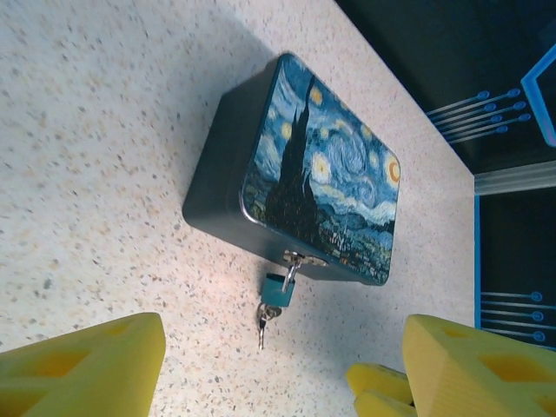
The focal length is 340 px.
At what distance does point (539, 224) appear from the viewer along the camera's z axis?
27.44 inches

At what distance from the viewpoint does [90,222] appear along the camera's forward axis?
20.6 cm

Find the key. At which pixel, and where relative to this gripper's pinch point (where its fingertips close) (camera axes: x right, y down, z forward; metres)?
(263, 319), offset (-0.013, 0.060, 0.194)

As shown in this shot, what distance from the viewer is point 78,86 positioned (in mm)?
209

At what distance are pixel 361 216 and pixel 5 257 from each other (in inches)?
9.27

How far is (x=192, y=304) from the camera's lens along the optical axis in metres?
0.246

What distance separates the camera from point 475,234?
28.86 inches

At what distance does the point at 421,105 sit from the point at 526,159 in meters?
0.286

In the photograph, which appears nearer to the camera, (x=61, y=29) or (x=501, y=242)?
(x=61, y=29)

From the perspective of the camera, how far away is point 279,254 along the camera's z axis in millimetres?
267

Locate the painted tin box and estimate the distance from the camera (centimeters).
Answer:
(323, 179), 24.8 centimeters

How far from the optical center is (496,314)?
689mm

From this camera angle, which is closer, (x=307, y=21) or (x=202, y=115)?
(x=202, y=115)

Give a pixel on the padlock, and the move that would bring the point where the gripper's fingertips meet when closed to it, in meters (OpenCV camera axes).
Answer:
(278, 291), offset (-0.001, 0.034, 0.183)

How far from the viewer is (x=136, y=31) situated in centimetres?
24.0

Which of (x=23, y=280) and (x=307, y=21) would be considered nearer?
(x=23, y=280)

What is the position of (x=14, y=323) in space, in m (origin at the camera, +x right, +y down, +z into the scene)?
(-0.138, 0.060, 0.175)

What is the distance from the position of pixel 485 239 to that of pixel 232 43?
28.34 inches

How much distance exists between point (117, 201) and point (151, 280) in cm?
5.7

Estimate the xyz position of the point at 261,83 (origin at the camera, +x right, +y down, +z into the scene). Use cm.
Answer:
(-1.2, -8.6, 23.5)
